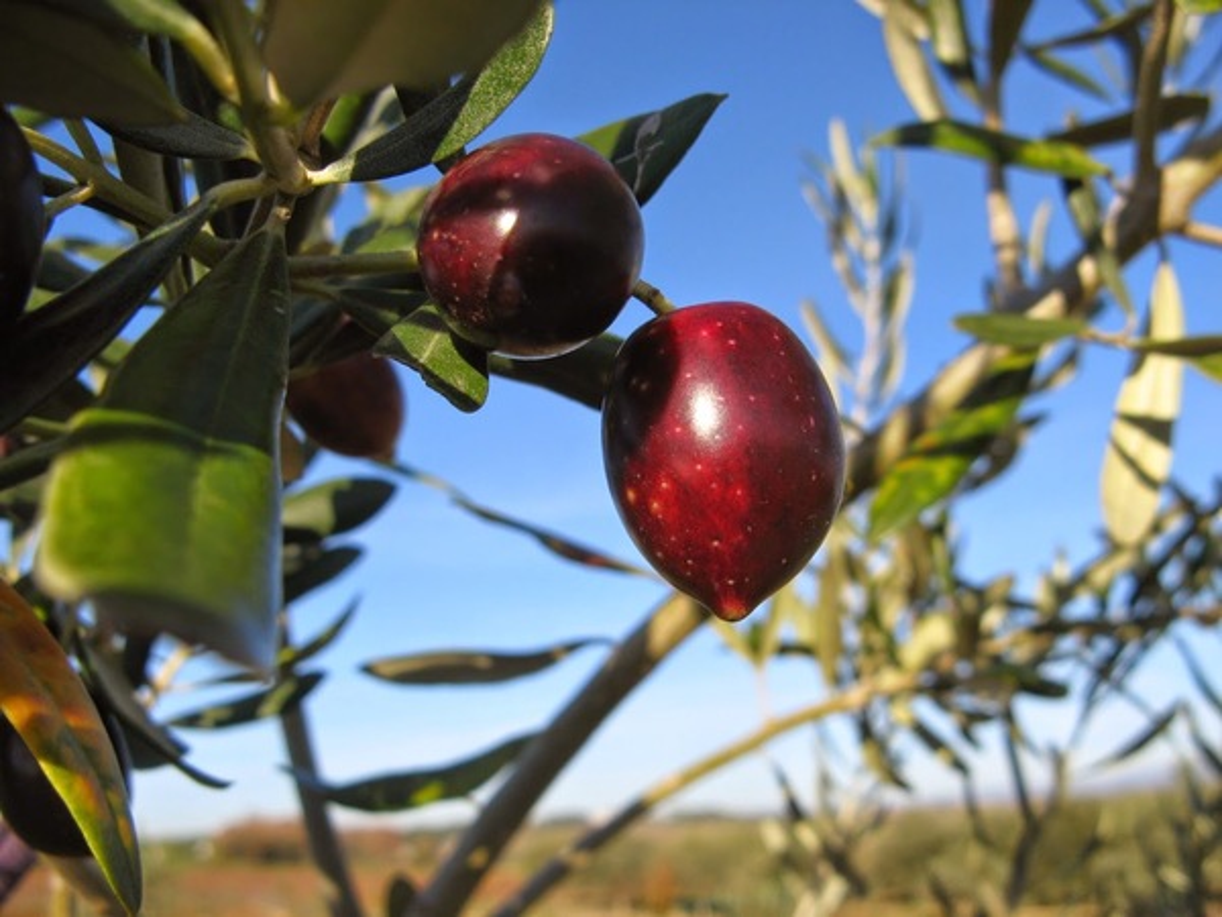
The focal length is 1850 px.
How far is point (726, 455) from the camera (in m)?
0.147
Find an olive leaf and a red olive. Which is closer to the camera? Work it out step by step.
Olive leaf: at (182, 471), depth ≈ 11.7 cm
Red olive: at (721, 453), depth ≈ 14.7 cm
Comparison: 11.7 < 14.7
Answer: olive leaf
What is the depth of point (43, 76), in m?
0.124
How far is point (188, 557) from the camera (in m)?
0.109
